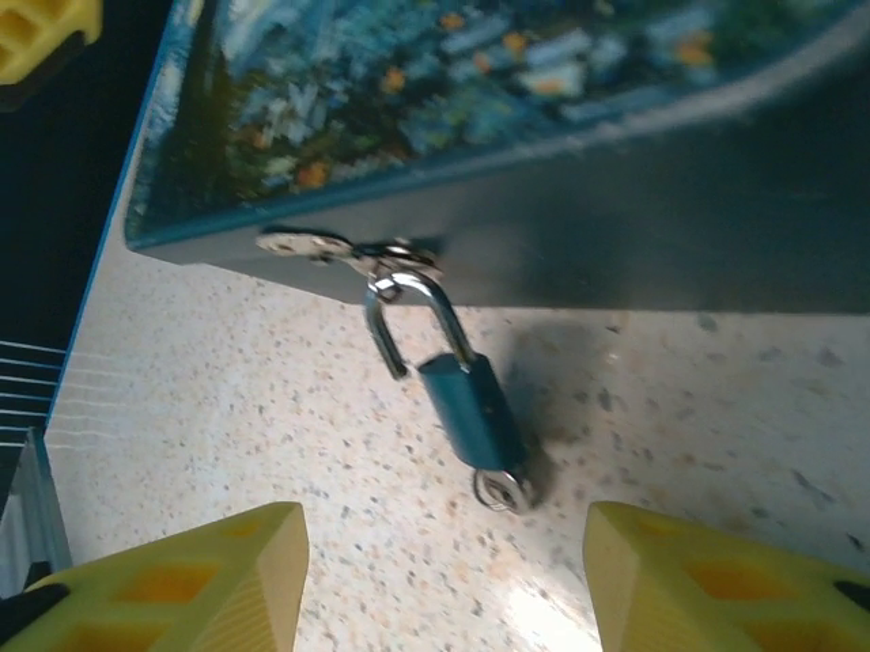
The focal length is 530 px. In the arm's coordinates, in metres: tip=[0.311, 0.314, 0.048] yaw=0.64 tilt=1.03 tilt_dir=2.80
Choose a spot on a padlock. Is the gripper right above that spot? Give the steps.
Padlock: pixel (462, 394)
Going straight down, the gripper lands at: (560, 525)
Error right in the image ≈ -0.004 m
Error up in the image ≈ 0.027 m
Image right, in the arm's axes = (cos(yaw), sin(yaw)) = (cos(0.64), sin(0.64)) = (0.802, 0.597)
Image up, in the arm's axes = (-sin(yaw), cos(yaw)) = (-0.597, 0.802)
Move = error right × image right + error up × image up = -0.004 × (0.802, 0.597) + 0.027 × (-0.597, 0.802) = (-0.019, 0.019) m
Target = tip + move = (0.311, 0.314) + (-0.019, 0.019) = (0.292, 0.333) m
Distance to move = √((-0.019)² + 0.019²) = 0.027 m
Lined up (within 0.02 m)? 0.027 ≥ 0.02, so no
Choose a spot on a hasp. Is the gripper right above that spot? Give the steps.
Hasp: pixel (340, 249)
Going straight down, the gripper lands at: (560, 525)
Error right in the image ≈ -0.002 m
Error up in the image ≈ 0.046 m
Image right, in the arm's axes = (cos(yaw), sin(yaw)) = (cos(0.64), sin(0.64)) = (0.802, 0.597)
Image up, in the arm's axes = (-sin(yaw), cos(yaw)) = (-0.597, 0.802)
Move = error right × image right + error up × image up = -0.002 × (0.802, 0.597) + 0.046 × (-0.597, 0.802) = (-0.029, 0.036) m
Target = tip + move = (0.311, 0.314) + (-0.029, 0.036) = (0.282, 0.350) m
Distance to move = √((-0.029)² + 0.036²) = 0.046 m
Lined up (within 0.02 m)? 0.046 ≥ 0.02, so no
